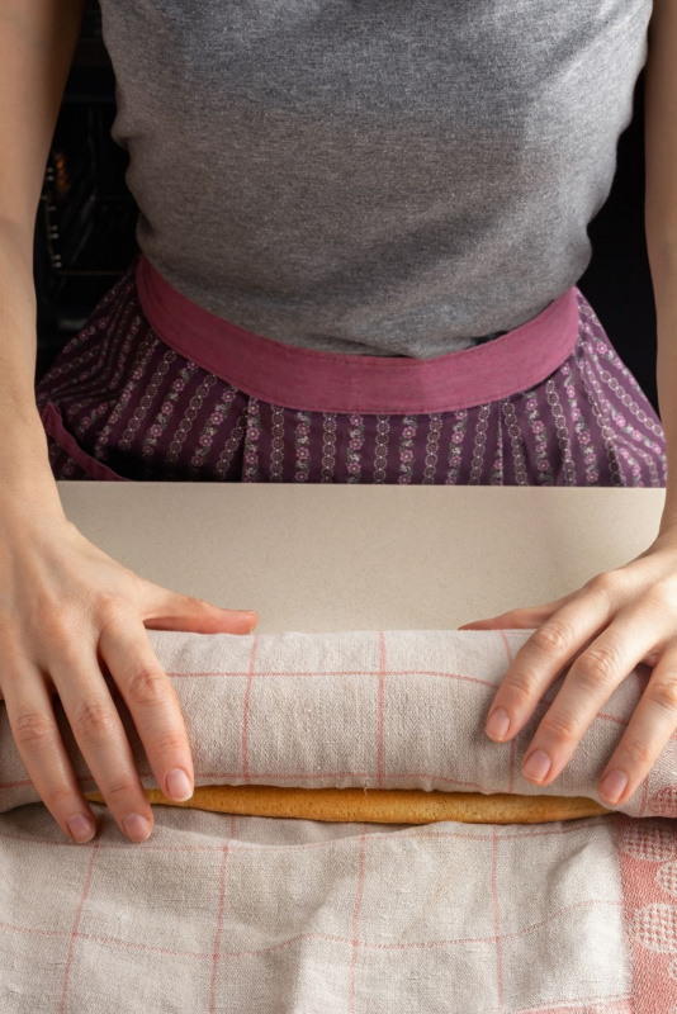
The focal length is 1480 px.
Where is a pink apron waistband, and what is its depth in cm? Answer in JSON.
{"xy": [360, 372], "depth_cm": 106.3}
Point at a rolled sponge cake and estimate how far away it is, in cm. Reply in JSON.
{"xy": [382, 804], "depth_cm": 78.7}
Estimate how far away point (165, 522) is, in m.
0.986
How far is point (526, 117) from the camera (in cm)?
95.5
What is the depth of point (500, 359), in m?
1.093
